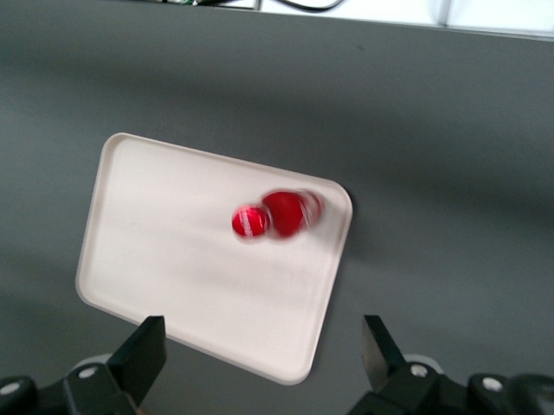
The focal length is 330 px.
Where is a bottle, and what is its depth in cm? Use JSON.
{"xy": [286, 212], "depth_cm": 30.1}
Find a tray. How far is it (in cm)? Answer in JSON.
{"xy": [162, 252], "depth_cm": 48.7}
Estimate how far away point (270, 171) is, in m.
0.445
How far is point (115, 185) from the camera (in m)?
0.505
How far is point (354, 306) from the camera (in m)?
0.421
